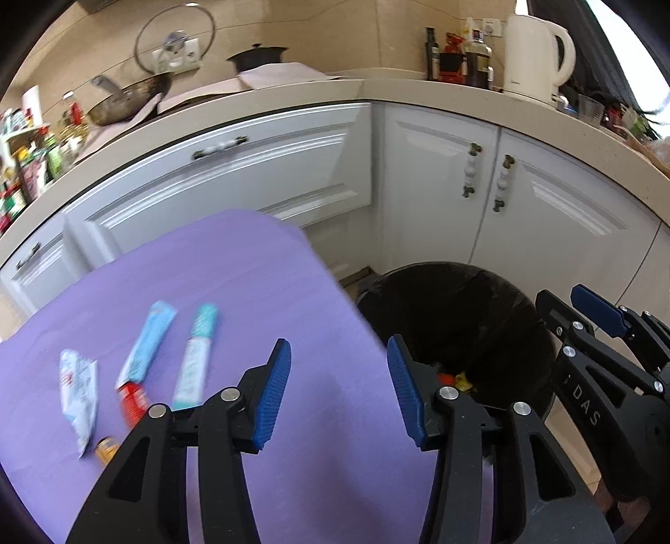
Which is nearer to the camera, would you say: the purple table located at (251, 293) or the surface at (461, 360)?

Between the purple table located at (251, 293) and the surface at (461, 360), the one that comes first in depth is the purple table located at (251, 293).

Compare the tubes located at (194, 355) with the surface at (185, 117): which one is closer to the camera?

Looking at the tubes located at (194, 355) and the surface at (185, 117), what sits nearer the lens is the tubes located at (194, 355).

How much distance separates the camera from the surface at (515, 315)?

Measured from the camera, the surface at (515, 315) is 30 cm away.

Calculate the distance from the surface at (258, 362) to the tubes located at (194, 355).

The distance from the surface at (258, 362) to the tubes located at (194, 355) is 5 cm.

